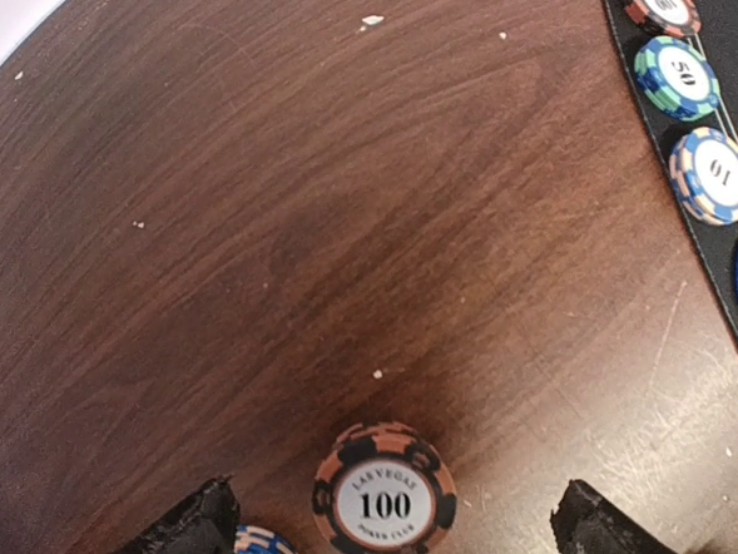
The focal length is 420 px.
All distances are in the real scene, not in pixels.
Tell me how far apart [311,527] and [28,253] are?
17.7cm

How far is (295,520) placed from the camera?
0.133 m

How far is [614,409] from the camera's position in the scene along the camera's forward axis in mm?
129

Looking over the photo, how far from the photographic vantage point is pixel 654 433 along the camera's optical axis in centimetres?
12.6

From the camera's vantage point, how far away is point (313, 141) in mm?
151

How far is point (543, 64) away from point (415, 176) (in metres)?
0.075

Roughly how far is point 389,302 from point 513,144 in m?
0.074

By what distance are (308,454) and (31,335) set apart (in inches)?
5.56

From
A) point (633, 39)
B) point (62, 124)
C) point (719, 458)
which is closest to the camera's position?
point (719, 458)

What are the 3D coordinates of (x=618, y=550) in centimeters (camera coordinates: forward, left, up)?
(5.6, -4.5, -5.0)

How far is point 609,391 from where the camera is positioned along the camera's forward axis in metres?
0.130

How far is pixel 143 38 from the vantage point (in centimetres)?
16.8

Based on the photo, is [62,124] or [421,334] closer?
[421,334]

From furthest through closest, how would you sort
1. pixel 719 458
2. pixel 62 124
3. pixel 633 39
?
pixel 62 124 > pixel 633 39 > pixel 719 458

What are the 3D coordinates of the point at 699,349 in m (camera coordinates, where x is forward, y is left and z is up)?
(0.128, -0.129, -0.027)

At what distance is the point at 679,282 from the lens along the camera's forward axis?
0.434 ft

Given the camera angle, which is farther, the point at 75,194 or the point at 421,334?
the point at 75,194

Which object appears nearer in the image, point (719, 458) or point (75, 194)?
point (719, 458)

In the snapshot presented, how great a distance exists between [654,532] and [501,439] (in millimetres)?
83

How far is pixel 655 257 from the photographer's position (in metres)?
0.135

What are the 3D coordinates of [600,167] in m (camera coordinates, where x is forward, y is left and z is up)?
(0.141, -0.088, 0.043)

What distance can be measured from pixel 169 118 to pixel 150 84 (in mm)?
25

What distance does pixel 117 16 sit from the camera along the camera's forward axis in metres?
0.174
